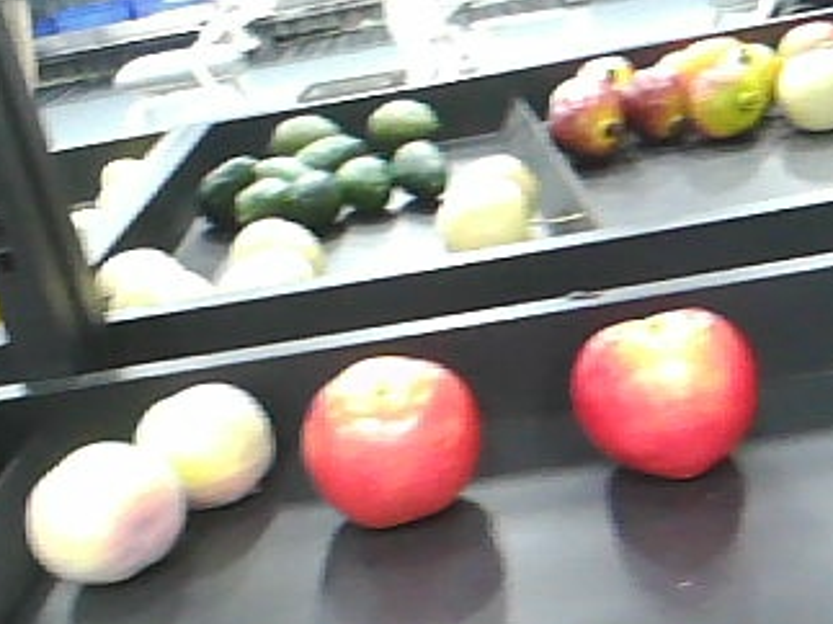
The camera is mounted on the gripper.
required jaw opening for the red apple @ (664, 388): 99 millimetres.
